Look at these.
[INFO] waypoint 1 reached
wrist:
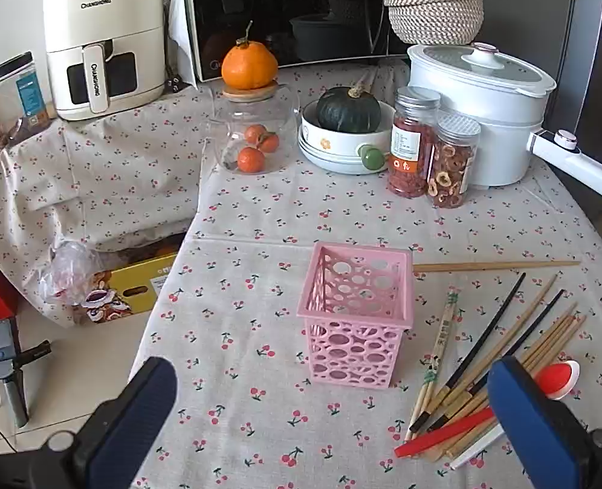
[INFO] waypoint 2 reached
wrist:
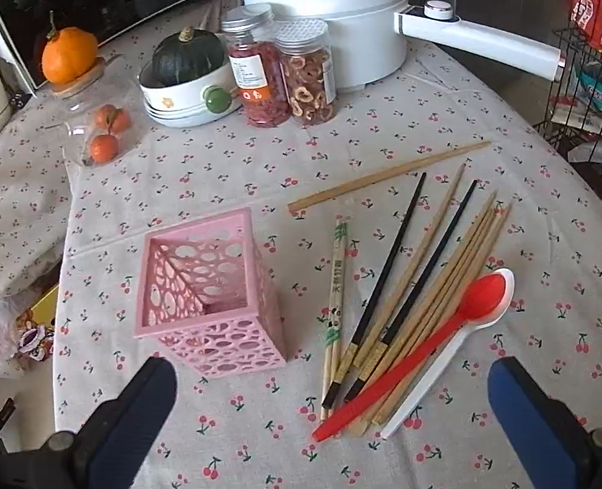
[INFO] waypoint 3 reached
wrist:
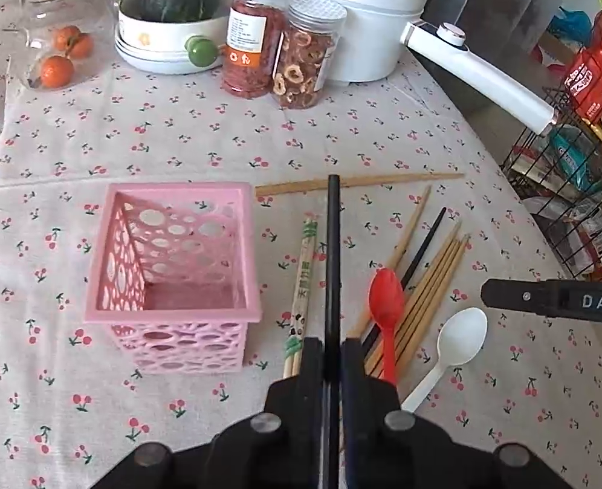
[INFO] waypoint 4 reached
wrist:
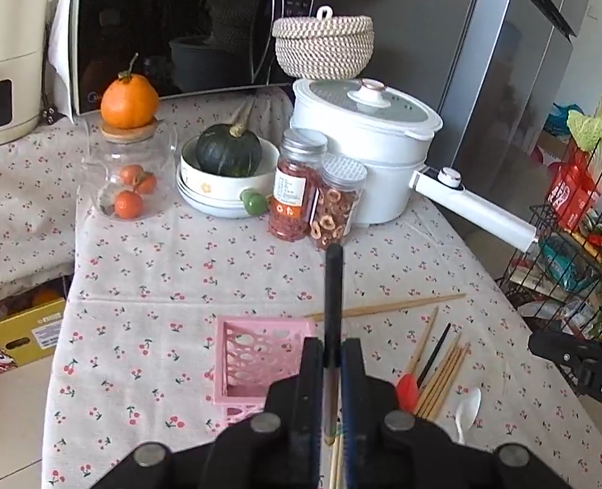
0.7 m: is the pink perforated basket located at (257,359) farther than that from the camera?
No
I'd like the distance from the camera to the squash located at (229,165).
0.503 m
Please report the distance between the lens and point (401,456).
0.067 m
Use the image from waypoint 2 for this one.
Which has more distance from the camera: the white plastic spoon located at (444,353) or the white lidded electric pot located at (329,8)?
The white lidded electric pot
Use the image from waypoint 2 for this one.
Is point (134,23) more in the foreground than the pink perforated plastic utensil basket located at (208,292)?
No
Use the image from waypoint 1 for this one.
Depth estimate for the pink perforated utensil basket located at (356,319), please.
0.236 m
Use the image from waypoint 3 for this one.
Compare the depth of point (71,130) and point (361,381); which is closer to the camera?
Point (361,381)
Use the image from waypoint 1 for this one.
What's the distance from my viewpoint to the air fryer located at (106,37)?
0.492 m
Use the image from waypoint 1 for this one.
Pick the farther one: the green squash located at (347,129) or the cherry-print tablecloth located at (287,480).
The green squash
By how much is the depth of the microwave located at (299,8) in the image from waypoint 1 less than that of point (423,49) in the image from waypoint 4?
0.112 m
